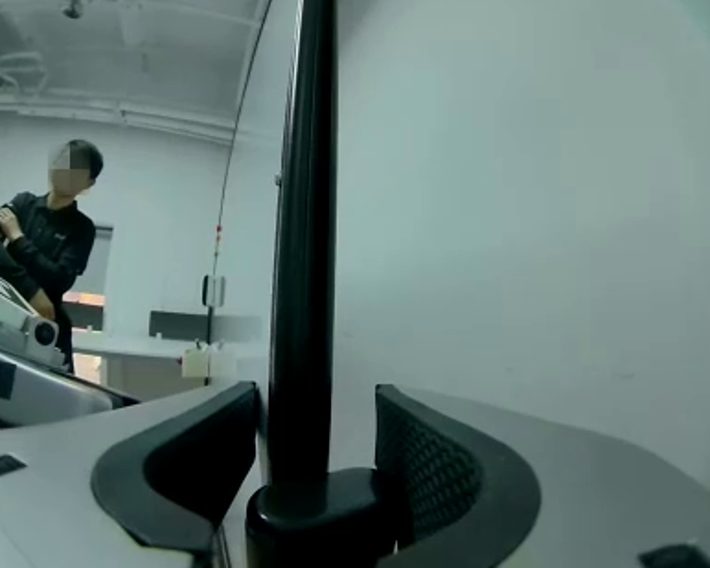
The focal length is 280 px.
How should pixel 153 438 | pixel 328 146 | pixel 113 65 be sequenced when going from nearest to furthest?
pixel 153 438
pixel 328 146
pixel 113 65

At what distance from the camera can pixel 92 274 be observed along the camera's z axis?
192.4cm

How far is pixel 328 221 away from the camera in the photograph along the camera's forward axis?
0.257ft

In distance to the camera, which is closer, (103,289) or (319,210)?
(319,210)

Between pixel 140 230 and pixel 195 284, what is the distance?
764mm

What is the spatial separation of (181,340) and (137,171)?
176.3 centimetres

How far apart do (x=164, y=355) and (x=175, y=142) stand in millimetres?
2182

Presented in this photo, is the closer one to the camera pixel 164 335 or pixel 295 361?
pixel 295 361

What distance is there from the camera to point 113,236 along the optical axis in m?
2.009

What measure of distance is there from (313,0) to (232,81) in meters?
3.465

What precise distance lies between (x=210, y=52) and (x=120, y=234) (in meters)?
2.151

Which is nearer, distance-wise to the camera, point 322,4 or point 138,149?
point 322,4

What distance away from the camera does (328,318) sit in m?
0.080

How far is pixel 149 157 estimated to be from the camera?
2.177 m

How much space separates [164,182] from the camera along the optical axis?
2263 mm

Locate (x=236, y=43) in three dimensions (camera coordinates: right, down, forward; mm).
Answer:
(-1165, -2453, 2021)

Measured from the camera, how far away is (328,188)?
0.257 ft

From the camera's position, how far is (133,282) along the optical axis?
2099 millimetres

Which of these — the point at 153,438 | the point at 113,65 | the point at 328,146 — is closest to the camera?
the point at 153,438

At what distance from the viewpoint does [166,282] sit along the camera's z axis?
225.6 cm

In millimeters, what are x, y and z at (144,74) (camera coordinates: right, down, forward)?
(-2306, -2292, 1994)

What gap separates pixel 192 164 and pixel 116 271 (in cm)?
132.9

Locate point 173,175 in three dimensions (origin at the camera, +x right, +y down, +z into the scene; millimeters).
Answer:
(-1838, -1078, 2306)
